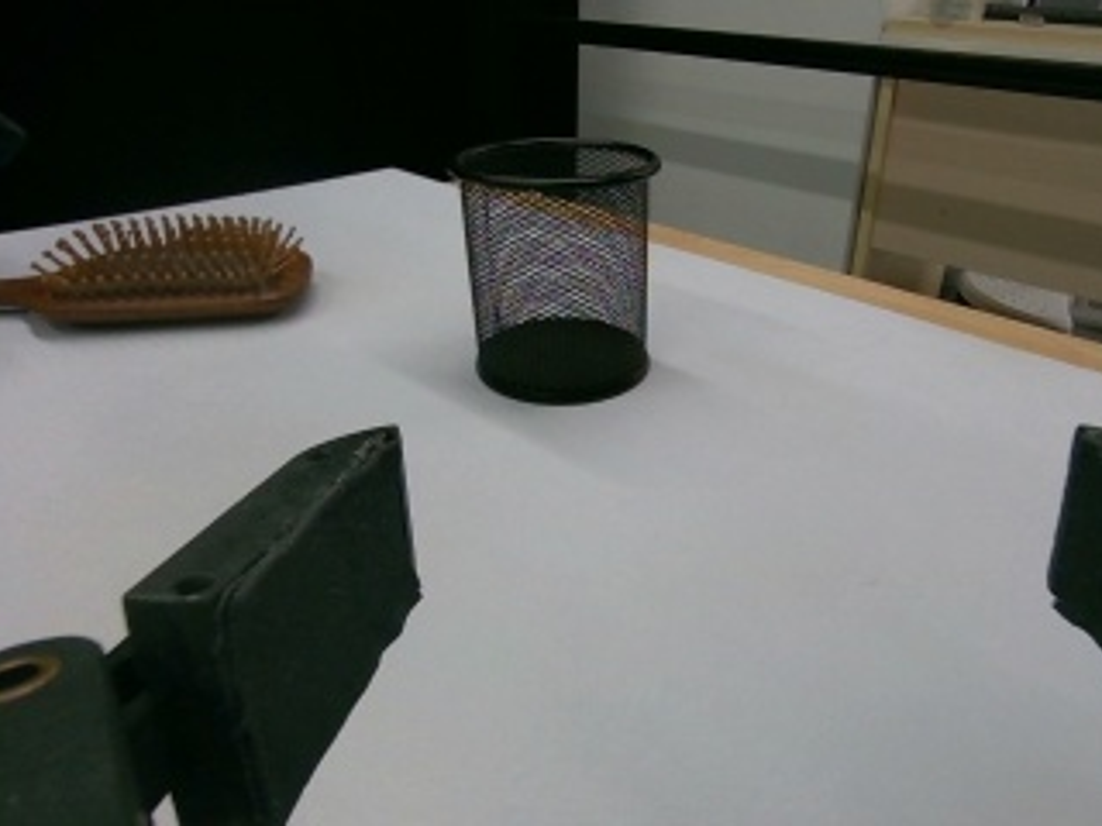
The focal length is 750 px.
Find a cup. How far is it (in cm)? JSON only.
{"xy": [552, 191], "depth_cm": 28.6}
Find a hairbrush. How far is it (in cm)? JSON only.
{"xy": [160, 266], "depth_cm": 39.6}
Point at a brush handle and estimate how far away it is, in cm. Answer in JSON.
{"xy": [15, 290], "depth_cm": 38.6}
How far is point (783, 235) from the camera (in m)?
1.604
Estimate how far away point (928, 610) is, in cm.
22.8
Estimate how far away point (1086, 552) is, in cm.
9.0
